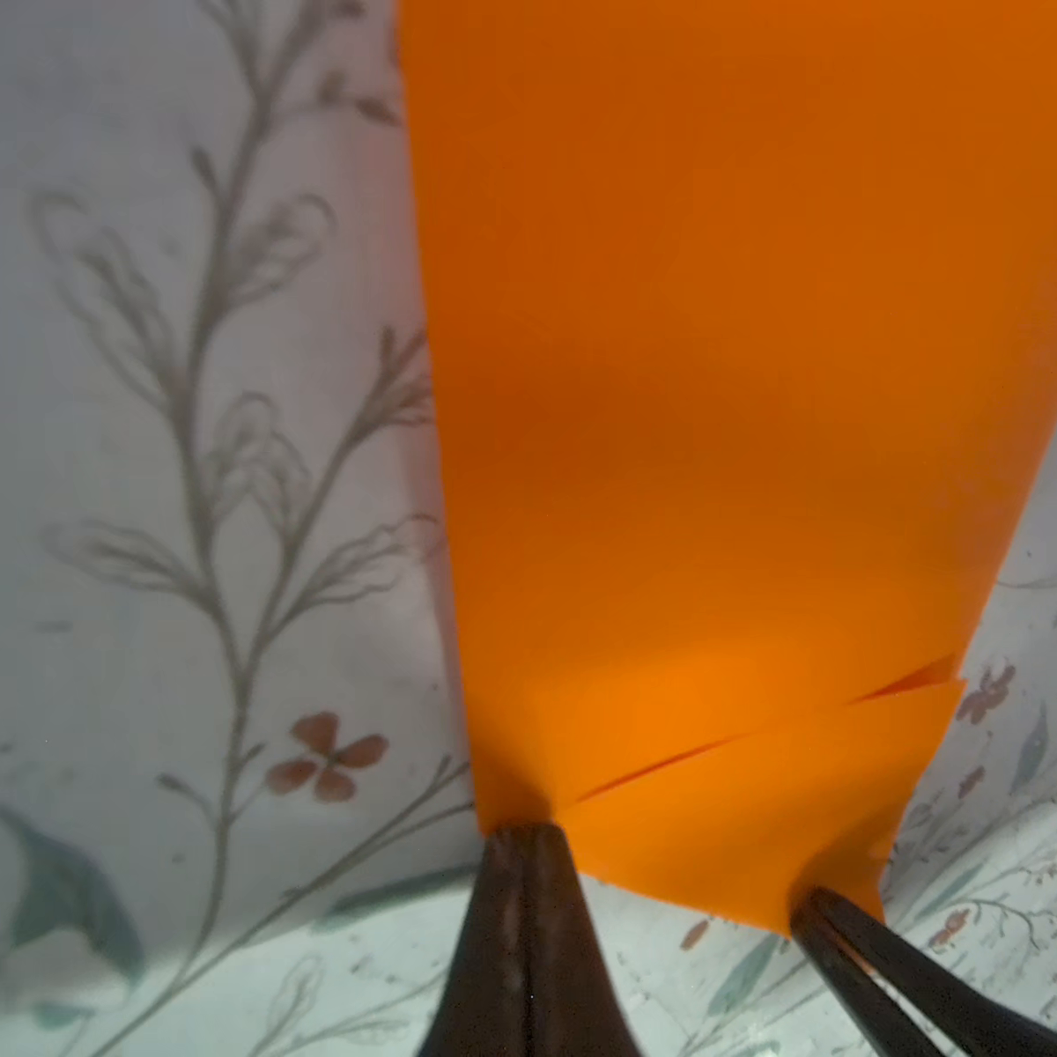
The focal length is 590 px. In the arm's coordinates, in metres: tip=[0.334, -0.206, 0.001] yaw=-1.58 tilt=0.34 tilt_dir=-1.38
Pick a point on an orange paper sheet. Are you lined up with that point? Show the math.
Orange paper sheet: pixel (777, 229)
Spot straight below the gripper: (518, 846)
Offset right in the image ~ 0.033 m
Offset up in the image ~ 0.086 m
Image right, in the arm's axes = (cos(yaw), sin(yaw)) = (cos(-1.58), sin(-1.58)) = (-0.009, -1.000)
Image up, in the arm's axes = (-sin(yaw), cos(yaw)) = (1.000, -0.009)
Move = offset right * image right + offset up * image up = 0.033 * (-0.009, -1.000) + 0.086 * (1.000, -0.009) = (0.086, -0.034) m
New position = tip + move = (0.334, -0.206) + (0.086, -0.034) = (0.420, -0.240) m
Length of the move = sqrt(0.086**2 + (-0.034)**2) = 0.092 m
Lined up (within 0.02 m)? 0.092 >= 0.02, so no
